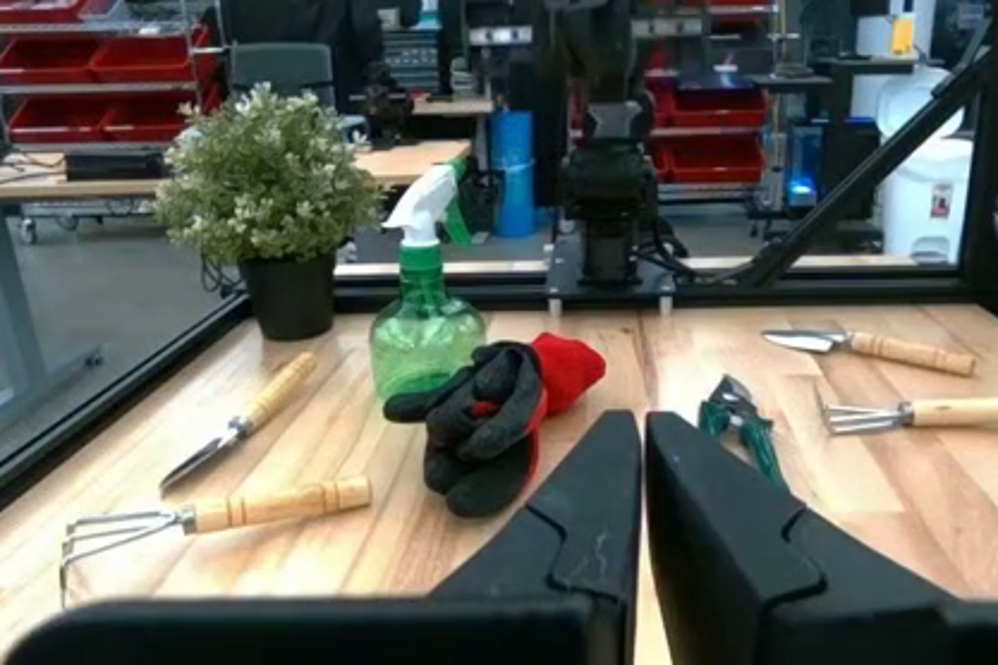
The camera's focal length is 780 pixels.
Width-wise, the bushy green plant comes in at 164 mm.
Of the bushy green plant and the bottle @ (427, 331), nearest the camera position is the bottle.
